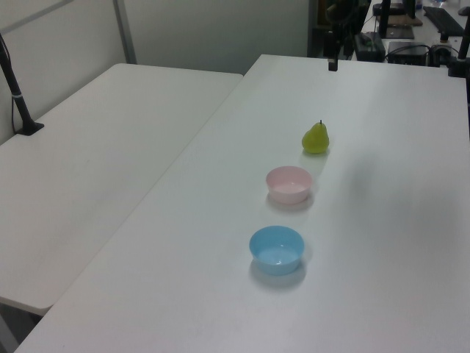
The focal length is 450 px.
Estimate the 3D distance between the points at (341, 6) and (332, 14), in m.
0.03
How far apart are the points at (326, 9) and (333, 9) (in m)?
0.02
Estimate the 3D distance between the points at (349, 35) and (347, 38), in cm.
2.5
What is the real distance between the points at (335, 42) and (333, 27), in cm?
3.9
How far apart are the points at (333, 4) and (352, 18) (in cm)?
5.4
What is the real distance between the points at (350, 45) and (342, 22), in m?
0.12
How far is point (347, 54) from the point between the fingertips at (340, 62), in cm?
4.4
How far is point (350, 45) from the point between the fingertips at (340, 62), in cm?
5.2
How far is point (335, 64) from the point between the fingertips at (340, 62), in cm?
5.3
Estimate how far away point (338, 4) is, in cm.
99.9
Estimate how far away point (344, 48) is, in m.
1.14
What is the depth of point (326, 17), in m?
1.04
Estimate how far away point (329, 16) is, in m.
1.03
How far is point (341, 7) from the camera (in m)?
1.00
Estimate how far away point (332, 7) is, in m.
1.01
